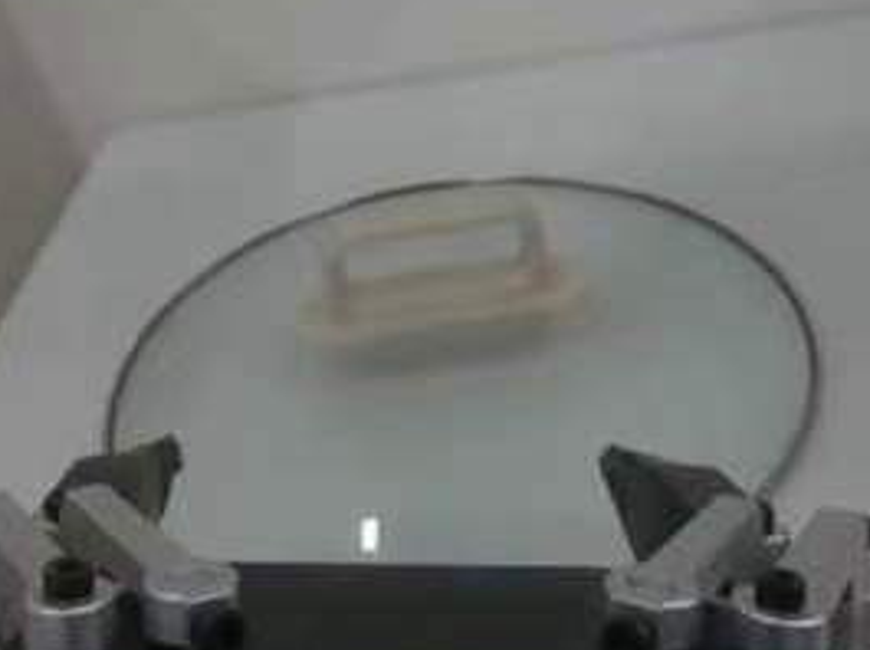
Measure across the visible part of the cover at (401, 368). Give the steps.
Real span ≈ 28.9 cm
Edges: (124, 364), (819, 375)
Apparent span = √((819 − 124)² + (375 − 364)²) = 695 px
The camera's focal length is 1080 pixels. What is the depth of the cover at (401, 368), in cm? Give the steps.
Distance = focal length × real span ÷ apparent span = 1080 × 28.9 ÷ 695 = 44.9 cm
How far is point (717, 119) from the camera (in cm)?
58.4
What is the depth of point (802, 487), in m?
0.354
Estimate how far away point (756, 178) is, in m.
0.527
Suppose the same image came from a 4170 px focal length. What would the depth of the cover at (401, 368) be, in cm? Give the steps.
Distance = focal length × real span ÷ apparent span = 4170 × 28.9 ÷ 695 = 173.4 cm
